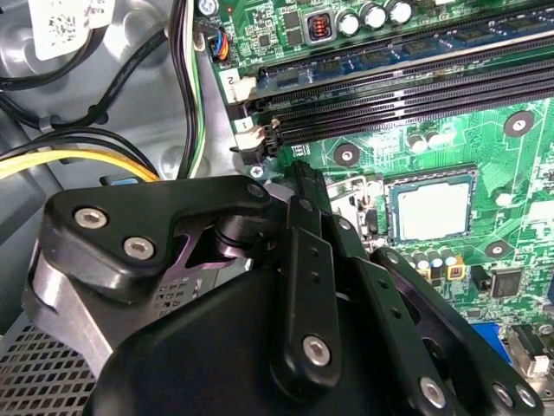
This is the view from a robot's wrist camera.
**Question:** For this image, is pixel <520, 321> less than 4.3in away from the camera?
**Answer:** nope

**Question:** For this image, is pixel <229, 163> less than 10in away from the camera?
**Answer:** yep

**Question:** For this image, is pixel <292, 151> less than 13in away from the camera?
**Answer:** yep

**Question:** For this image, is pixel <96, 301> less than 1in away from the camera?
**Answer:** nope

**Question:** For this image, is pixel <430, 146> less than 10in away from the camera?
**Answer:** yep

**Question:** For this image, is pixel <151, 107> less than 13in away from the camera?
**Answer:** yep

